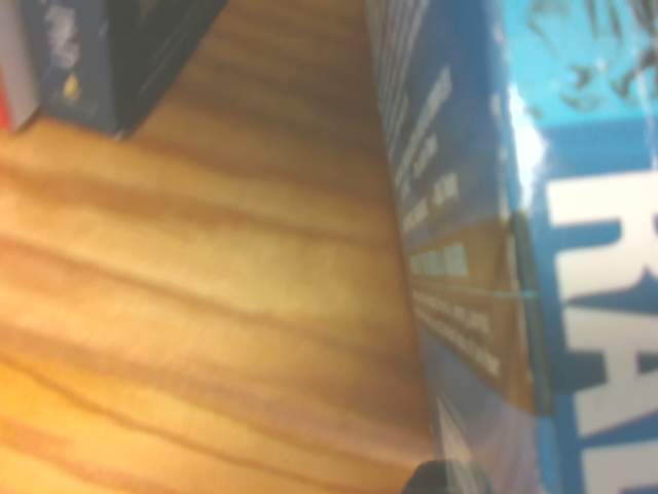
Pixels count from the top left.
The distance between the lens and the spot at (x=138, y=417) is 44.9 centimetres.
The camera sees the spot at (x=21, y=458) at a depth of 41.7 centimetres.
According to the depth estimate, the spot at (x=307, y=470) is 46.1 centimetres from the camera.
